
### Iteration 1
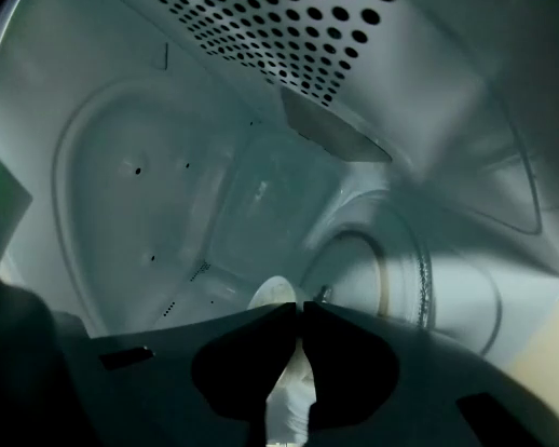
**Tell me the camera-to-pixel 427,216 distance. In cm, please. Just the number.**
8.4

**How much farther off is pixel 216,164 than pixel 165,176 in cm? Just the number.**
6.1

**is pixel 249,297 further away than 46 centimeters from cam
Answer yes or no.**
no


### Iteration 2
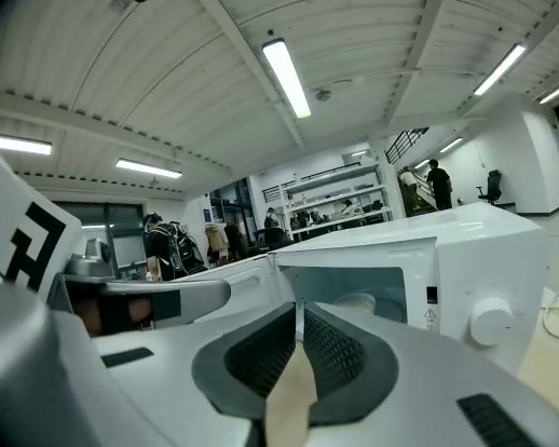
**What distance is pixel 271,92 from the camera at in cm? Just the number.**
162.4

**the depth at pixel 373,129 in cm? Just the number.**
266.8

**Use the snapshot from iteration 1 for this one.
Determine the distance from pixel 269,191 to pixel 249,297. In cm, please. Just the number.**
21.1

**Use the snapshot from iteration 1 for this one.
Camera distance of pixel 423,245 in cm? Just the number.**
8.1

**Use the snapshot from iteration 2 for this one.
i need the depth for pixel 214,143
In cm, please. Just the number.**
268.5

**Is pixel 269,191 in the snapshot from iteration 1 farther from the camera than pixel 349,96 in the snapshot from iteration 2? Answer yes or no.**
no

